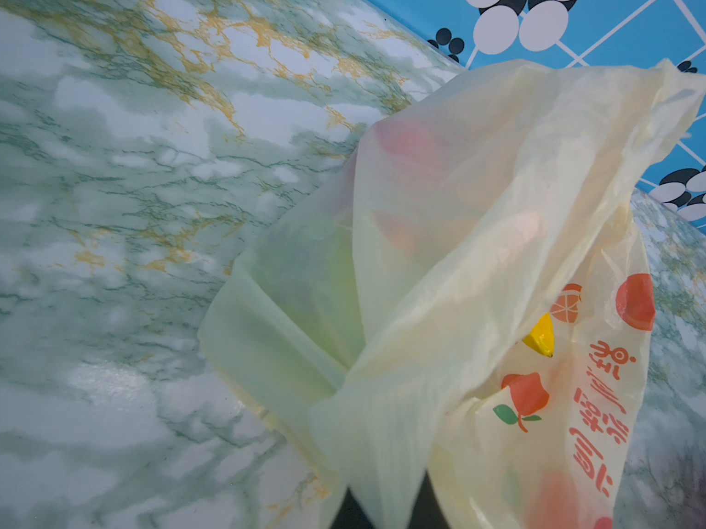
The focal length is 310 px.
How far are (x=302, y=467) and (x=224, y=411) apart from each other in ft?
0.177

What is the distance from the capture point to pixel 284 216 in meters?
0.224

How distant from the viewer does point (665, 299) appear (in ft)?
1.325

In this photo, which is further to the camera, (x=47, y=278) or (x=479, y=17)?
(x=479, y=17)

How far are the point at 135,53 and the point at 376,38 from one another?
226 millimetres

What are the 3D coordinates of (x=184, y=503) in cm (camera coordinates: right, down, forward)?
(-8.0, 10.7, 16.5)

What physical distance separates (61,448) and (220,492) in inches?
2.82

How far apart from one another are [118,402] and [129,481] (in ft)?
0.109

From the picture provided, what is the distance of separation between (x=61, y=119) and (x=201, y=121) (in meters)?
0.072

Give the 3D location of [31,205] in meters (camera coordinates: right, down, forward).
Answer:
(-0.166, -0.029, 0.176)

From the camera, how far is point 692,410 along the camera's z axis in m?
0.348

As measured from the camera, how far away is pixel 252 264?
0.204 m

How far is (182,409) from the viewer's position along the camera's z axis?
0.574ft

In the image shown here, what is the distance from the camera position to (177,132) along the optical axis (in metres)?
0.215

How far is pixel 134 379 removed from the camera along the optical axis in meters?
0.172

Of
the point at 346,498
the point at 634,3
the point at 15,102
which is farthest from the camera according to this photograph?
the point at 634,3

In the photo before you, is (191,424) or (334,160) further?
(334,160)

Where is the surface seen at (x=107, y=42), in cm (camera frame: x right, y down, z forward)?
(-16.3, -14.0, 21.4)

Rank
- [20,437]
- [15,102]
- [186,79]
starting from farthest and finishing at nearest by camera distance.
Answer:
1. [186,79]
2. [15,102]
3. [20,437]

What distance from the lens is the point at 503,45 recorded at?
14.99 inches

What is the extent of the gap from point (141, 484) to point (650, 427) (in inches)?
17.55

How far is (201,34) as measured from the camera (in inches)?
9.54
